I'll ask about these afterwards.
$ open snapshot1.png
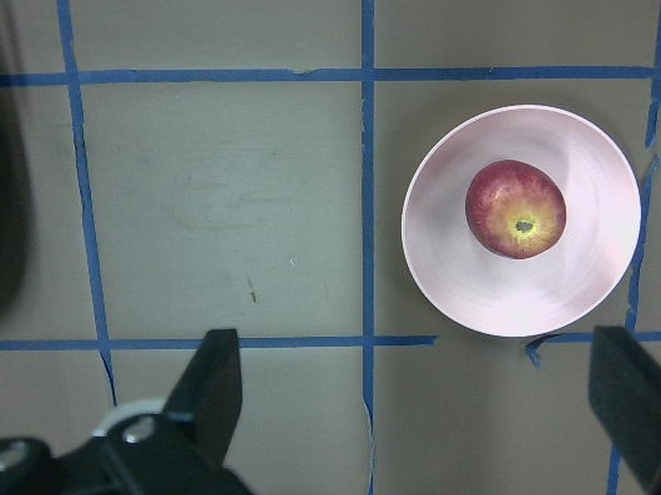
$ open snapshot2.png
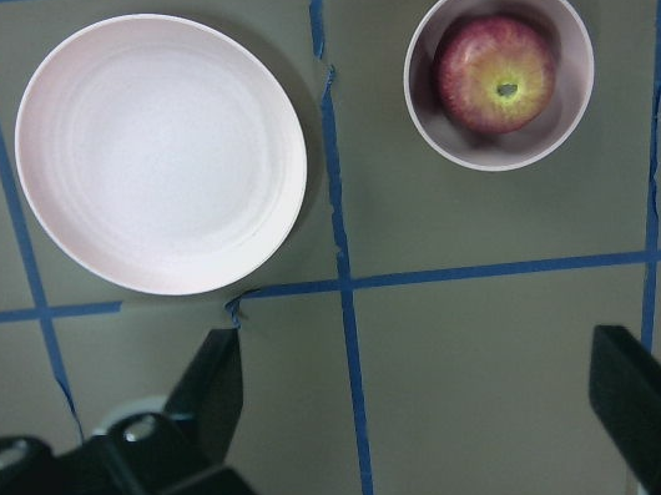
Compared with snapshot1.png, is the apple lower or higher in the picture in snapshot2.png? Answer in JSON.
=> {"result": "higher"}
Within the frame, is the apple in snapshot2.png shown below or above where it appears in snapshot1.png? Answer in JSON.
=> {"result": "above"}
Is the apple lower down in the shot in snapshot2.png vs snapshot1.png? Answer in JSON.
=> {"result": "no"}
